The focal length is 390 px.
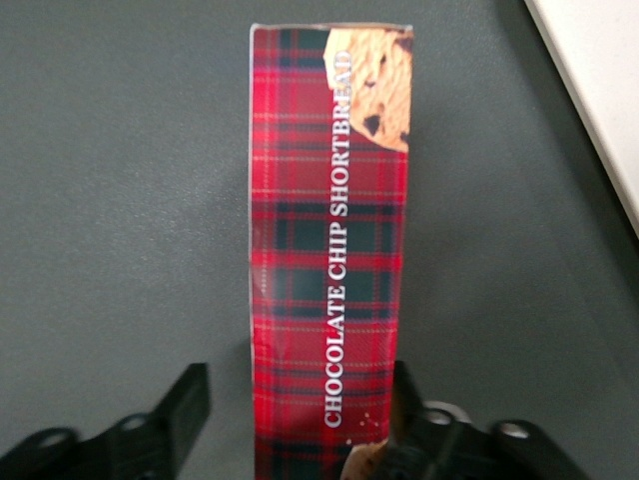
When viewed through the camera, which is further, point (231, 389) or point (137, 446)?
point (231, 389)

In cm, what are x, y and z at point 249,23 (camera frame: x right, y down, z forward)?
(-3.3, -10.1, 17.6)

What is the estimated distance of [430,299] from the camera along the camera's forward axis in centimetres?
18.7

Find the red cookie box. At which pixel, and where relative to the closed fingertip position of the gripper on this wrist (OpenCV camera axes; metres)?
[329, 251], offset (0.014, -0.051, -0.053)

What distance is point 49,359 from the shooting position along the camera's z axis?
0.610ft

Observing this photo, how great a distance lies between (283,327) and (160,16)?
0.508 ft

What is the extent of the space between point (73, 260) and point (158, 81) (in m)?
0.093

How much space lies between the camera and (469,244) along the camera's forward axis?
0.185m

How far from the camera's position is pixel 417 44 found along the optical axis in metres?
0.177

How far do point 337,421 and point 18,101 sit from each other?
19.6cm

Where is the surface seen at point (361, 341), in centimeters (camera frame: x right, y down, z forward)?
(1.1, 2.8, 11.2)

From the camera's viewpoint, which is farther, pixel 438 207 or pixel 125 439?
pixel 438 207

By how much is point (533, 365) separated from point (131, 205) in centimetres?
20.9

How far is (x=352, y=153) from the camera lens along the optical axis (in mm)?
107

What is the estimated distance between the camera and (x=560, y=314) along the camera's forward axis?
0.614 feet

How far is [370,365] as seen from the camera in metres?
0.113

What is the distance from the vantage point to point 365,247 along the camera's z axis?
110 millimetres

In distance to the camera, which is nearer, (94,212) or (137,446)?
(137,446)
